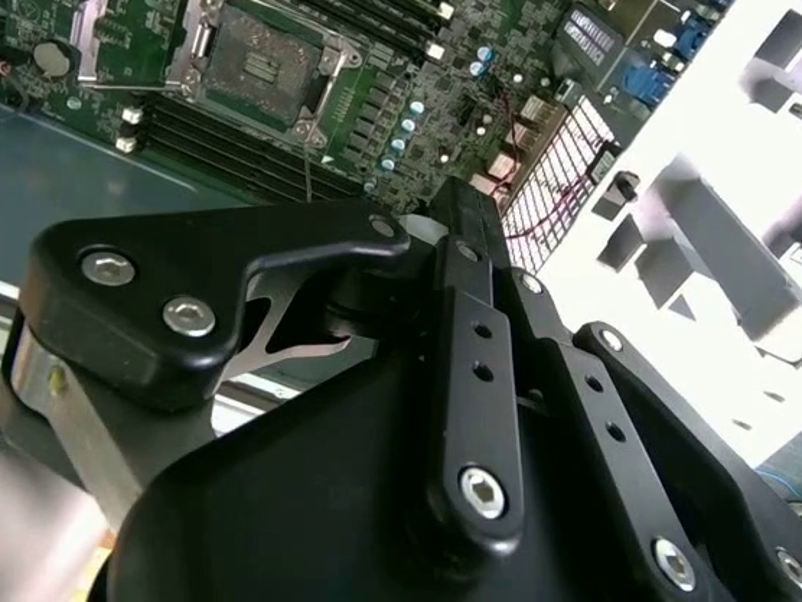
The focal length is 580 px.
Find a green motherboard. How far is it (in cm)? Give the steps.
Location: (280, 54)
Opposite edges: (18, 60), (550, 60)
Apparent size = 550 − 18 = 532 px
Actual size ≈ 31.4 cm
Depth = focal length × actual size / apparent size = 580 × 31.4 / 532 = 34.2 cm
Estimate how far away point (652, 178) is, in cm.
20.3
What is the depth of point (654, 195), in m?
0.386
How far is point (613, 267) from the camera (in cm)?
37.3
